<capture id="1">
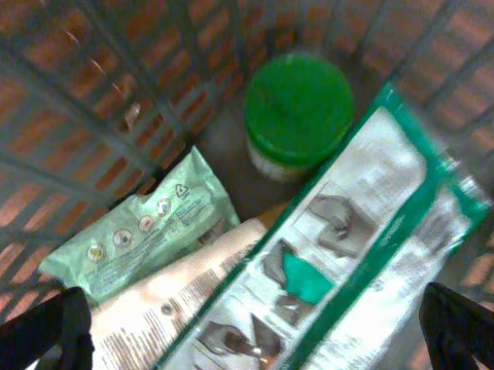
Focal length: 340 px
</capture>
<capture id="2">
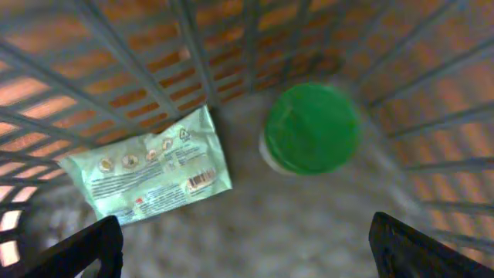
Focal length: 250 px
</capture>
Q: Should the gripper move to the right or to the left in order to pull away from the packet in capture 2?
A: right
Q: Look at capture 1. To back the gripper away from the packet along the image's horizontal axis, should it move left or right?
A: right
